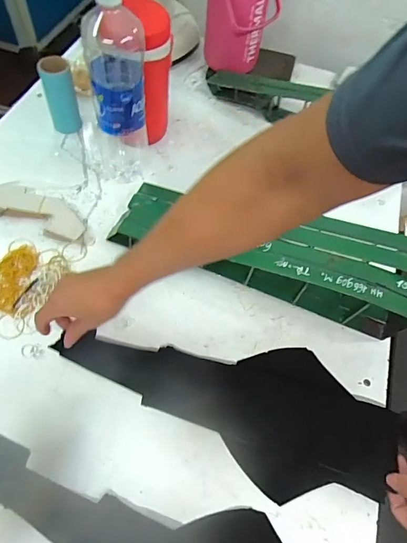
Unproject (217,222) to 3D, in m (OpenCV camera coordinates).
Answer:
(0.014, -0.047, 0.360)

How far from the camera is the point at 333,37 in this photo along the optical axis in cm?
96.7

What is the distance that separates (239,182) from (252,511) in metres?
0.40

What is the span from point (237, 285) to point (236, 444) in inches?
9.65

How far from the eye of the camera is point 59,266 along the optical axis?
62.2 centimetres

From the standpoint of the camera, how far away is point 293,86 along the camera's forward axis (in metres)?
0.80

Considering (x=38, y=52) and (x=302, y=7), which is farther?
(x=38, y=52)

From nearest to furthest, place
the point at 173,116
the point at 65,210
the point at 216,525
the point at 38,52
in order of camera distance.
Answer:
1. the point at 216,525
2. the point at 65,210
3. the point at 173,116
4. the point at 38,52

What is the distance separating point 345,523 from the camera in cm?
47.1

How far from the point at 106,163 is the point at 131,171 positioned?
56 mm

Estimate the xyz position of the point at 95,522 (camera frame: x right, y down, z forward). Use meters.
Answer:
(-0.128, 0.300, 0.446)

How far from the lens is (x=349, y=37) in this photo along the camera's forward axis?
97.5 cm

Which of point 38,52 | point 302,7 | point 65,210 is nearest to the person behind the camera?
point 65,210

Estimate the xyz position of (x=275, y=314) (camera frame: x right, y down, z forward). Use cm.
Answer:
(11.7, 7.1, 60.9)

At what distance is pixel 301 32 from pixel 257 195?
2.725 feet

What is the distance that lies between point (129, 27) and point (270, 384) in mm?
537

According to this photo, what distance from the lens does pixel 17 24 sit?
196.7cm

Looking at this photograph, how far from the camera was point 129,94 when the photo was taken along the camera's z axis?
1.871 ft

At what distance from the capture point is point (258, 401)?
1.741ft

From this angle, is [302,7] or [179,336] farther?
[302,7]

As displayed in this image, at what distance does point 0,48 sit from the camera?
203.2 cm

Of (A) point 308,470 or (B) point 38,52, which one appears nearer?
(A) point 308,470

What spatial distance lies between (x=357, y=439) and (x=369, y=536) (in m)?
0.11
